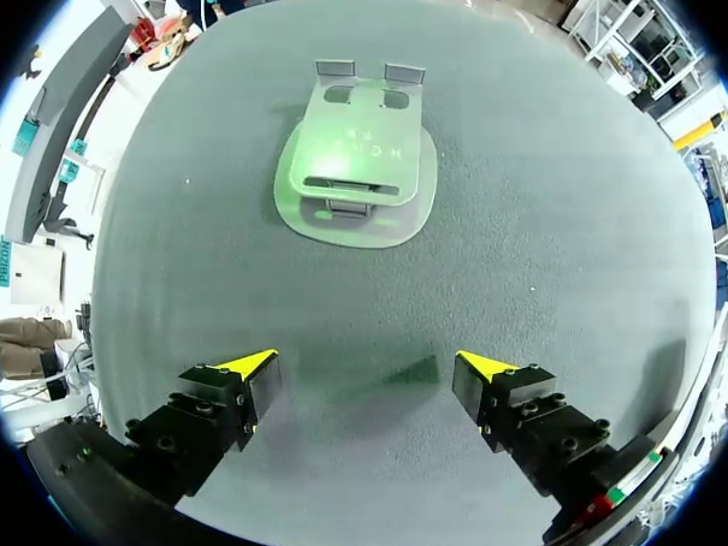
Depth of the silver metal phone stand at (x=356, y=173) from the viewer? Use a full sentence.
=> Relative to the camera, the silver metal phone stand at (x=356, y=173) sits at a depth of 10.4 centimetres.
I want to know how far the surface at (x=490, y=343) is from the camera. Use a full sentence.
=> The estimated depth of the surface at (x=490, y=343) from the camera is 11.7 centimetres.
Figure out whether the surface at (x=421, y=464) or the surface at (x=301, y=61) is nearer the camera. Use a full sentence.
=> For the surface at (x=301, y=61) versus the surface at (x=421, y=464), closer to the camera is the surface at (x=421, y=464).
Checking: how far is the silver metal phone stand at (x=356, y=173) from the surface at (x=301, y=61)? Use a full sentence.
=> The distance separating the silver metal phone stand at (x=356, y=173) and the surface at (x=301, y=61) is roughly 11.9 centimetres.
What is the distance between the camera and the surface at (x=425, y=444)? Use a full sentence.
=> The surface at (x=425, y=444) sits 11.3 centimetres from the camera.
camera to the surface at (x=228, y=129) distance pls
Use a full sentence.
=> Seen from the camera, the surface at (x=228, y=129) lies at a depth of 12.7 centimetres.
